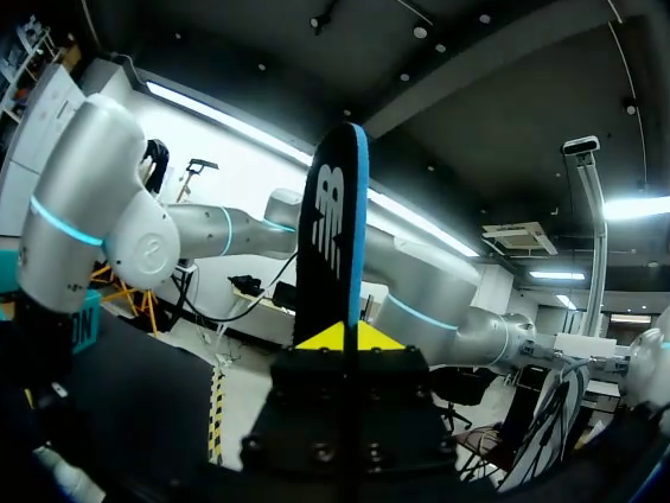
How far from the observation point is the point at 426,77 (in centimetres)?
150.1

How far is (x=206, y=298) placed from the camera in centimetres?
272.6

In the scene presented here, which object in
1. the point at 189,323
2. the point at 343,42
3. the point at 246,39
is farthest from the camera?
the point at 189,323

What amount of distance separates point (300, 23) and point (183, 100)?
1706 millimetres

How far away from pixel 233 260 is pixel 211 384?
2.358 meters

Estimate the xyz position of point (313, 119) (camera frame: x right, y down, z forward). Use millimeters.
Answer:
(-292, -1690, 2886)

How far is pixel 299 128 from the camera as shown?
111.31 inches

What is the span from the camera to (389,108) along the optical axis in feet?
6.731

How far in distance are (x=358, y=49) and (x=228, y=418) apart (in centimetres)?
326.5

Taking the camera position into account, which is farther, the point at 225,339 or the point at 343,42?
the point at 225,339

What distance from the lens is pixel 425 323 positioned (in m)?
0.318

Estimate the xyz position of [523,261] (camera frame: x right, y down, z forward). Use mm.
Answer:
(3507, 255, 3705)

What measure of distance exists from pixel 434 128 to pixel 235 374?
345.2 centimetres

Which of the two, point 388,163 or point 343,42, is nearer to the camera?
point 343,42

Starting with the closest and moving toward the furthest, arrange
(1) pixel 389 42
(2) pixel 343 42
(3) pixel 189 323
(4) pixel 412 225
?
1. (1) pixel 389 42
2. (2) pixel 343 42
3. (3) pixel 189 323
4. (4) pixel 412 225

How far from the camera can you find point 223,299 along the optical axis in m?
2.797

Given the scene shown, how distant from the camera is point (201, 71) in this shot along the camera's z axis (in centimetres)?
227.9

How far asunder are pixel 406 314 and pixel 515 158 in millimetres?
3078

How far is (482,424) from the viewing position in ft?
7.429

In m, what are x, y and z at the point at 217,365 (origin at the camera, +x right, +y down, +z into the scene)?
(-1.160, 1.139, 2.084)

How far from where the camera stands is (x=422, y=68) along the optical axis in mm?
1539

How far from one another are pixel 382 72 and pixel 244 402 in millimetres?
3246

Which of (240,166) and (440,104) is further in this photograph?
(240,166)
